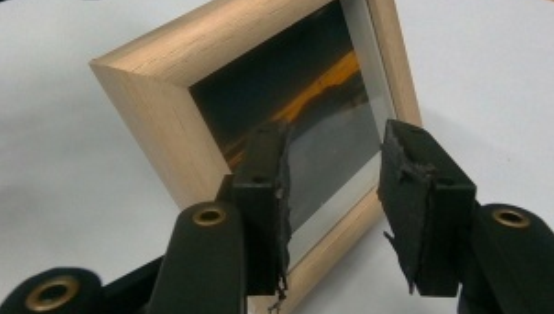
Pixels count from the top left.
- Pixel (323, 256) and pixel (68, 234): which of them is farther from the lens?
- pixel (68, 234)
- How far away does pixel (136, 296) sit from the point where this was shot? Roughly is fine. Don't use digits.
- three inches
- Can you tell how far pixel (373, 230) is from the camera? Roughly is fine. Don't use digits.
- eight inches
